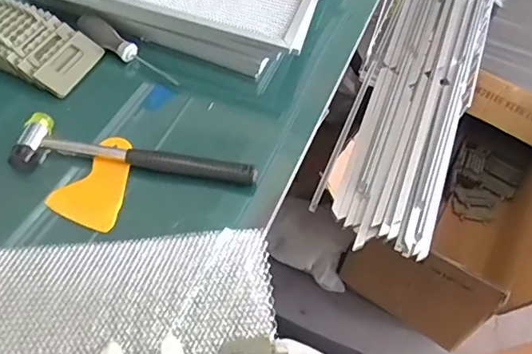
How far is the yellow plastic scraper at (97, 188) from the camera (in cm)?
51.6
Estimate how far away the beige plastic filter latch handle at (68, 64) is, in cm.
60.3
